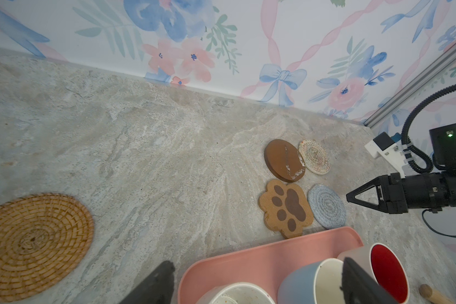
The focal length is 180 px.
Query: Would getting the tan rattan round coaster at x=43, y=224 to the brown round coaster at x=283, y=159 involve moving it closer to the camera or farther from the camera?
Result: farther
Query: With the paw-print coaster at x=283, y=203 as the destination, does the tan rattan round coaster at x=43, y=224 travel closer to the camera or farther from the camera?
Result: farther
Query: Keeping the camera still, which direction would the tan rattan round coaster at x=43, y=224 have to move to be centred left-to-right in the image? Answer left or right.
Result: right
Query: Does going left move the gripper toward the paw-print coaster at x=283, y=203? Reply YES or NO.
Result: NO
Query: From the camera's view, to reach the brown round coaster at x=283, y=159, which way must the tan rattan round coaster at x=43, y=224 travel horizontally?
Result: right
